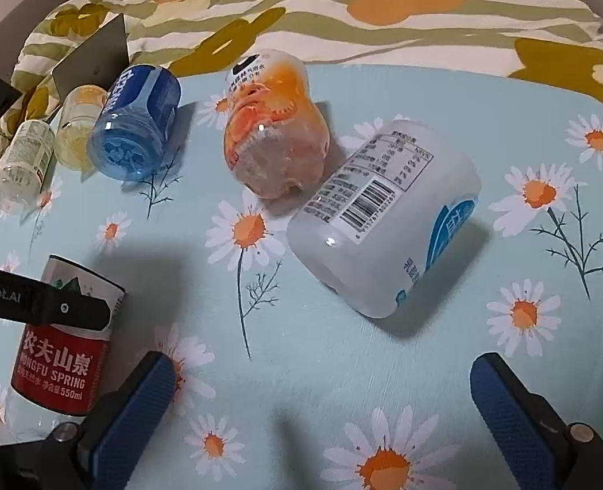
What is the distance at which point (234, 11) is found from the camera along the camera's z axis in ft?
2.567

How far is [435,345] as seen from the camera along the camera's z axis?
155mm

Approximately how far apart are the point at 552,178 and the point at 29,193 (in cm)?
49.2

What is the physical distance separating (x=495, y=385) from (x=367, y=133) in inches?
6.98

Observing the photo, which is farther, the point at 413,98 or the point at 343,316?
the point at 413,98

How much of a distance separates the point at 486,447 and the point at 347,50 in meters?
0.585

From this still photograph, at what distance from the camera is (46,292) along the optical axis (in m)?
0.126

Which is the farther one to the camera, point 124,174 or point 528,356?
point 124,174

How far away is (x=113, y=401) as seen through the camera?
3.15 inches

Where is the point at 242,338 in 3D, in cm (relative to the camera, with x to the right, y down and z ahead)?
(-3.3, 5.1, 18.6)

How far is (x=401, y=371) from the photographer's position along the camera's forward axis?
0.155 m

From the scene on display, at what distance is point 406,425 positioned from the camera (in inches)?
5.62

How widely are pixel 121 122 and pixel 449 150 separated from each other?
21.9 centimetres

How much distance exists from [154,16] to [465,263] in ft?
3.833

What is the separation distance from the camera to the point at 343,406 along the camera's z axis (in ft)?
0.510

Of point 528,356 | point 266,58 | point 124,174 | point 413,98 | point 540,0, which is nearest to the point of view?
point 528,356

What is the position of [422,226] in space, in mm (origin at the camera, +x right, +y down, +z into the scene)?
(46, -7, 130)

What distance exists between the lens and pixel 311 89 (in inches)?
10.14

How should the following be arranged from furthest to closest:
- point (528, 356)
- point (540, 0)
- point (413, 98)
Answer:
1. point (540, 0)
2. point (413, 98)
3. point (528, 356)

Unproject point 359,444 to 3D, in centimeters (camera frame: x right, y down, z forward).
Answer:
(2.6, 9.4, 14.5)

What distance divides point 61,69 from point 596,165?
3.129 feet

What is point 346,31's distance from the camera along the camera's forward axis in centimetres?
57.1
